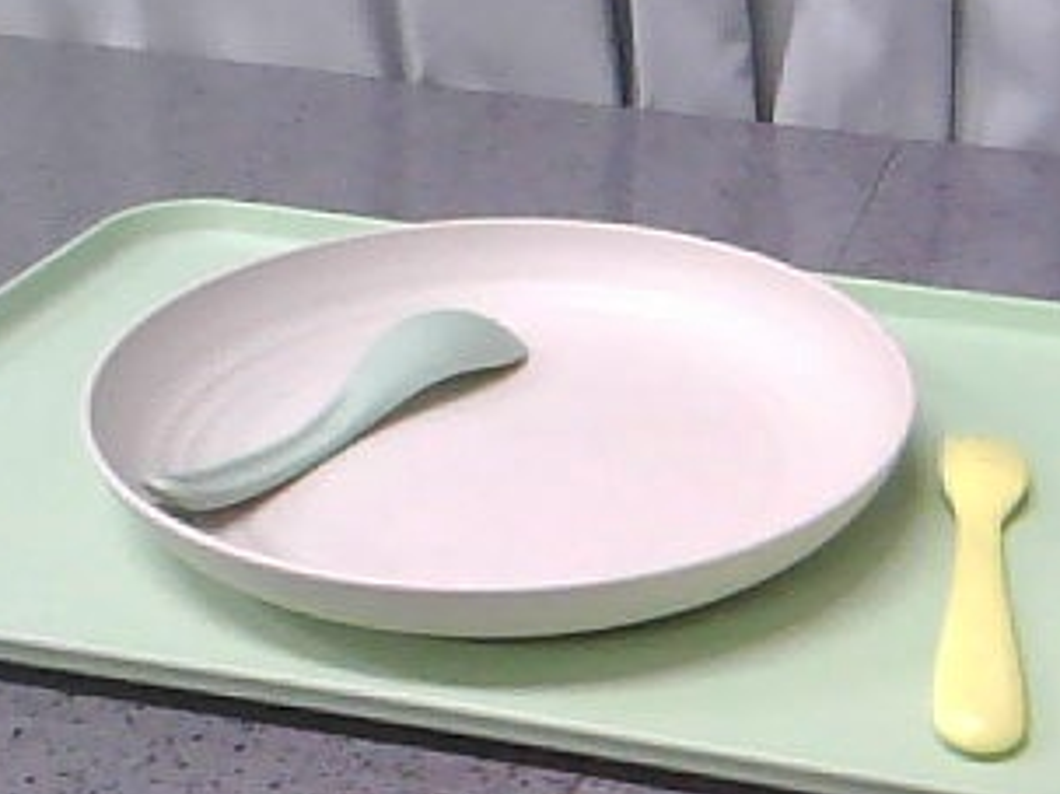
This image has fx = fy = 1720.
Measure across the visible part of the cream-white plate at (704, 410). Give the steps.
Actual size ~ 21.6 cm
Opposite edges: (85, 428), (907, 428)
Size in pixels = 907 - 85 = 822 px
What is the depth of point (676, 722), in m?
0.398
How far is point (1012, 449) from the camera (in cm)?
50.7
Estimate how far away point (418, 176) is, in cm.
70.7
